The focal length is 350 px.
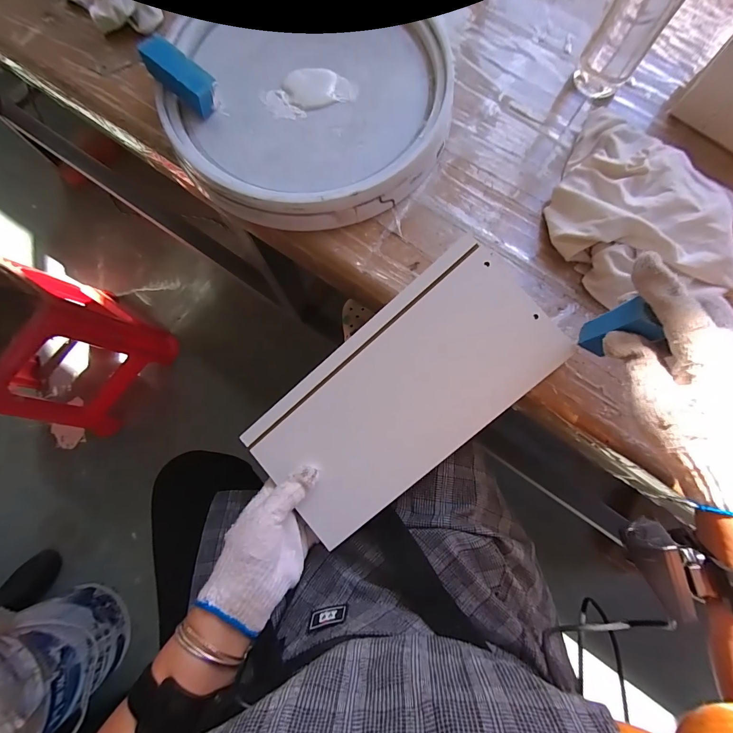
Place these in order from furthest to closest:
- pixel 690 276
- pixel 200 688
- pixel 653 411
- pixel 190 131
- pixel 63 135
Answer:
pixel 63 135
pixel 190 131
pixel 690 276
pixel 200 688
pixel 653 411

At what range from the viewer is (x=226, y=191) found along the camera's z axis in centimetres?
32.3

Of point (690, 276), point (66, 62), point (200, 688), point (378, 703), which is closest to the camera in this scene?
point (378, 703)

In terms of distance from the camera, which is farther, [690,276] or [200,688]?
[690,276]

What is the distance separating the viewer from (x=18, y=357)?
2.366 ft

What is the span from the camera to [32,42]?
1.304 feet

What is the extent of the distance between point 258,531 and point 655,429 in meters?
0.30

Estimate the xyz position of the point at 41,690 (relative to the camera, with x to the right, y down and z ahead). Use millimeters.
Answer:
(-661, 659, 705)

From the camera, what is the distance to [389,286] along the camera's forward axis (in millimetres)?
340

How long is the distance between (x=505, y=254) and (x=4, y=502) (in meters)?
1.50

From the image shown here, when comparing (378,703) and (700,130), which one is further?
(700,130)

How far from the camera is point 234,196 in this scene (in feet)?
1.06

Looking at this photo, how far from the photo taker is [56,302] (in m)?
0.78

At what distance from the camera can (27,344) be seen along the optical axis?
2.389ft

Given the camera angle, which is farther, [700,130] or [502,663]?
[700,130]

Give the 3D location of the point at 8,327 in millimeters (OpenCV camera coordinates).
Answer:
(-705, -77, 683)

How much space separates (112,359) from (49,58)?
35.46 inches

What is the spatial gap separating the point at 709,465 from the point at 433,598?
236mm

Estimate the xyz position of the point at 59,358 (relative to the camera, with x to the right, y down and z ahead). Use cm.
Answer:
(-103.8, -2.6, 117.3)

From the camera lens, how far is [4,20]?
401 millimetres

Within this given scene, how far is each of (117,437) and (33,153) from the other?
3.533 feet

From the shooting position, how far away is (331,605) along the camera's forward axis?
0.34m

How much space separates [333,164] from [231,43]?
182 millimetres
